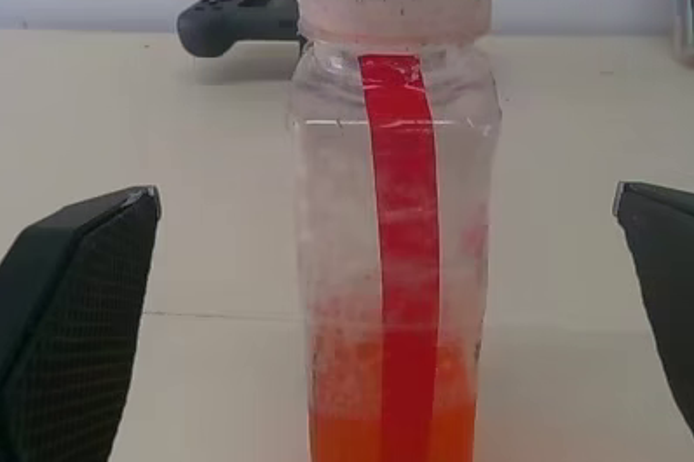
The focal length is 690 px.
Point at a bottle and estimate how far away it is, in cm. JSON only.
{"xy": [394, 115], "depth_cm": 12.6}
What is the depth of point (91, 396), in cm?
7.5
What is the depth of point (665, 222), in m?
0.088
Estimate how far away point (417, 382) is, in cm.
15.0
